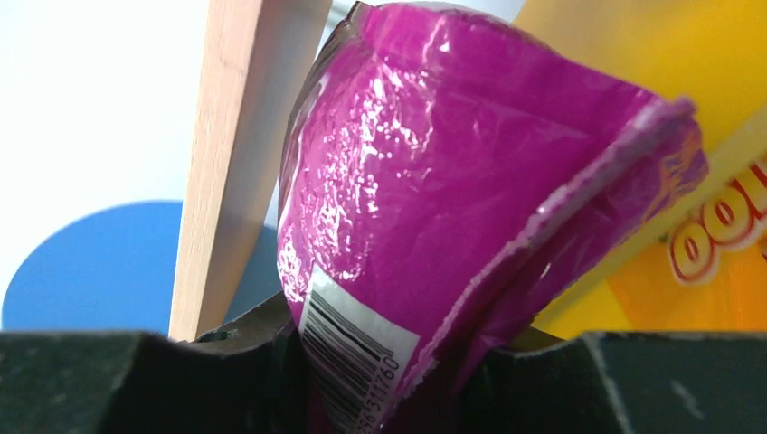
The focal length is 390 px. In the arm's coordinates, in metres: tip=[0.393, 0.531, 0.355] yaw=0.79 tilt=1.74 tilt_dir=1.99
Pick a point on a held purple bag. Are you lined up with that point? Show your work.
Held purple bag: at (434, 209)
Where the gripper would land if it went straight down: (377, 262)
Offset right in the image ≈ 0.056 m
Offset up in the image ≈ -0.067 m (measured in the arm's xy plane; from this camera angle, the point appears above the landing spot)
Image right, in the arm's axes = (cos(yaw), sin(yaw)) = (cos(0.79), sin(0.79)) = (0.704, 0.710)
Image up, in the arm's axes = (-sin(yaw), cos(yaw)) = (-0.710, 0.704)
Move = offset right × image right + offset up × image up = 0.056 × (0.704, 0.710) + (-0.067) × (-0.710, 0.704) = (0.087, -0.007) m
Target = tip + move = (0.393, 0.531) + (0.087, -0.007) = (0.480, 0.524) m
Length of the move = √(0.087² + (-0.007)²) = 0.087 m
Lined up (within 0.02 m)? 0.087 ≥ 0.02, so no
